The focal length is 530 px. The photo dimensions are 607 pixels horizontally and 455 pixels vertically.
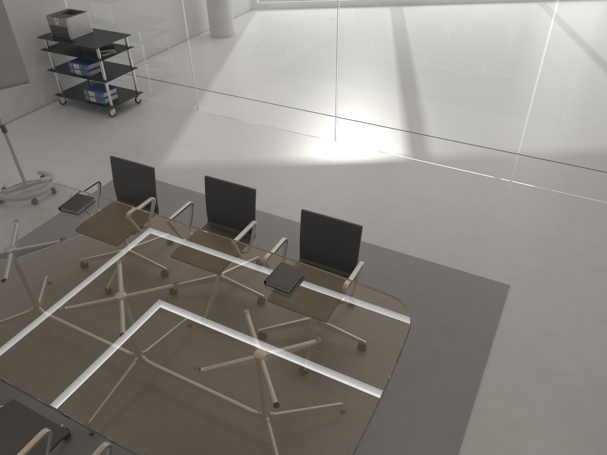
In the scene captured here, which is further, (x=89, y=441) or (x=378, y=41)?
(x=378, y=41)

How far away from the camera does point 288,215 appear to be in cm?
471

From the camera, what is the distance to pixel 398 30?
4822 millimetres

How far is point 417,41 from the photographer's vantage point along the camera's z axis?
4.80m

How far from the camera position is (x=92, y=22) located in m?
6.56

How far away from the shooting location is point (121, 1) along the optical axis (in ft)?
20.2

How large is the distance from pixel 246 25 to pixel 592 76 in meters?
3.33

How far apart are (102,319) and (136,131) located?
3.83 metres

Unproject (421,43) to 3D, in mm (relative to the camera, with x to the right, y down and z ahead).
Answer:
(1078, -1677, 4790)

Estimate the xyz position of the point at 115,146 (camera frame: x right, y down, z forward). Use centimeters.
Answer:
(-208, -90, 582)

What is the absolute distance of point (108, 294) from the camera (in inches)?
114

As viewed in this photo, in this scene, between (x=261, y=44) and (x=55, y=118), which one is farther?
(x=55, y=118)

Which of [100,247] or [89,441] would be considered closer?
[89,441]

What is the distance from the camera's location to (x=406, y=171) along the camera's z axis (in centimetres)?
529

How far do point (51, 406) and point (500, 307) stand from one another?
2.91 m

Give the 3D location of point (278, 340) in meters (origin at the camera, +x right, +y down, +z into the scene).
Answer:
(-0.12, 0.57, 2.62)

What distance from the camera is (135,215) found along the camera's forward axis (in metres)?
3.50

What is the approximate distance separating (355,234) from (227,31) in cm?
345

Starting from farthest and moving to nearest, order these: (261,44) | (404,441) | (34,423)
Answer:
(261,44) > (404,441) > (34,423)

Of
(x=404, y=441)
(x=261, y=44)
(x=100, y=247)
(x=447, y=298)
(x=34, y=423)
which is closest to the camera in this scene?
(x=34, y=423)

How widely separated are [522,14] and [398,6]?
41.7 inches

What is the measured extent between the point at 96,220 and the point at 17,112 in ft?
12.8

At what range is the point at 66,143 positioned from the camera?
590cm
